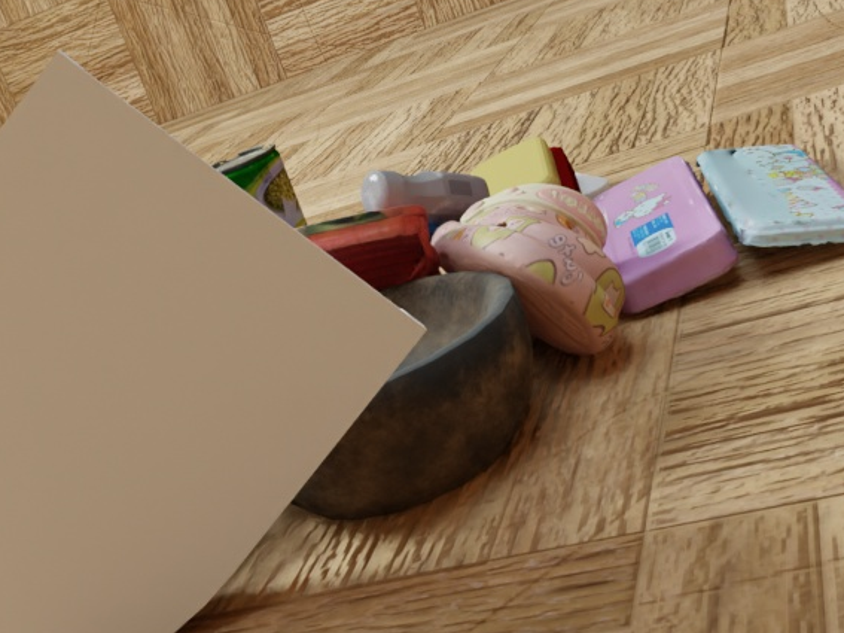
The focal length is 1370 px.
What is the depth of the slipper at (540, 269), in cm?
78.2
